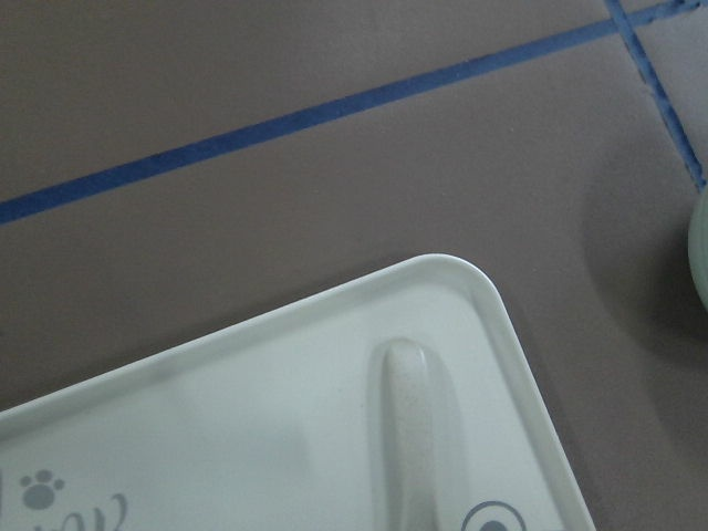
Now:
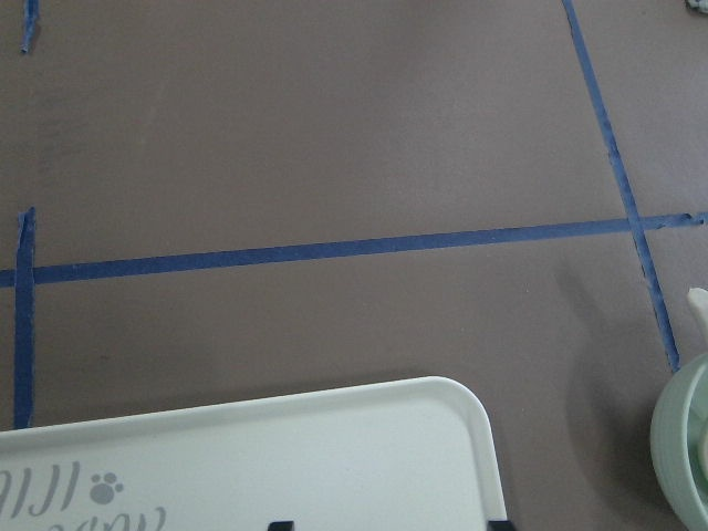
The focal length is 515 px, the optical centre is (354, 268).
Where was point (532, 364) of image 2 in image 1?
[535, 215]
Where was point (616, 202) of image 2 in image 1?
[596, 2]
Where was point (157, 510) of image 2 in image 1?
[114, 499]
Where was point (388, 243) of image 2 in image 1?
[328, 109]
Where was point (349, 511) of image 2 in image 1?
[355, 438]
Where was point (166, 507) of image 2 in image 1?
[124, 492]
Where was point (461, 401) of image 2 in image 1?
[460, 277]
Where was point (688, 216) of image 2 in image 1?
[681, 1]
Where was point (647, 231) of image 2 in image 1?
[638, 28]
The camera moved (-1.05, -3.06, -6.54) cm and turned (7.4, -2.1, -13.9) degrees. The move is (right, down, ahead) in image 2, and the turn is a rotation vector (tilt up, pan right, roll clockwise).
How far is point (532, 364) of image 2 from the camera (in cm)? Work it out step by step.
Same point in image 1: (535, 215)
Lens distortion: small
Corrected for the turn = (535, 215) rotated by (-7.4, 2.1, 13.9) degrees = (556, 329)
Shift in y = 329 − 364 = -35 px
Pixels from centre = 329 − 268 = 61 px
Depth = (focal length × move down − pixels from centre × move ahead) ÷ shift = (515 × (-3.06) − 61 × (-6.54)) ÷ (-35) = (-1575.9 − (-398.94)) ÷ (-35) = -1176.96 ÷ (-35) = 33.6 cm
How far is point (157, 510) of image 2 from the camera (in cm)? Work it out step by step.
Same point in image 1: (114, 499)
Lens distortion: small
Corrected for the turn = (114, 499) rotated by (-7.4, 2.1, 13.9) degrees = (64, 511)
Shift in x = 64 − 157 = -93 px
Pixels from centre = 64 − 354 = -290 px
Depth = (focal length × move right − pixels from centre × move ahead) ÷ shift = (515 × (-1.05) − (-290) × (-6.54)) ÷ (-93) = (-540.75 − 1896.6) ÷ (-93) = -2437.35 ÷ (-93) = 26.2 cm
